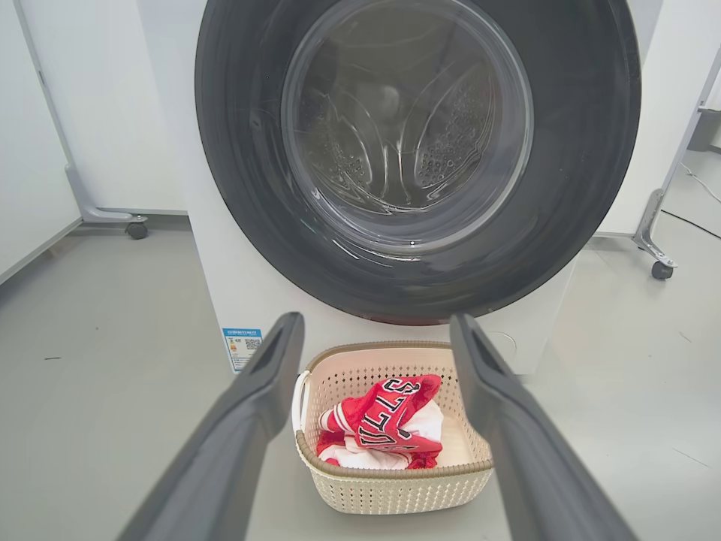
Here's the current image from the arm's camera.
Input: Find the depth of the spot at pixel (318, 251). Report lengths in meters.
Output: 0.511 meters
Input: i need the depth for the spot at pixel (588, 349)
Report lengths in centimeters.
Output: 78.5 centimeters
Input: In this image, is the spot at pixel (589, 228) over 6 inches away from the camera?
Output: yes
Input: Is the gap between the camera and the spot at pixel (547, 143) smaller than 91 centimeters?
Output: yes
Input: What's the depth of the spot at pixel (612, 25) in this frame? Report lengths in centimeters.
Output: 28.8 centimeters
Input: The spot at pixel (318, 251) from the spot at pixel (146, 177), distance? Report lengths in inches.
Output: 35.9 inches
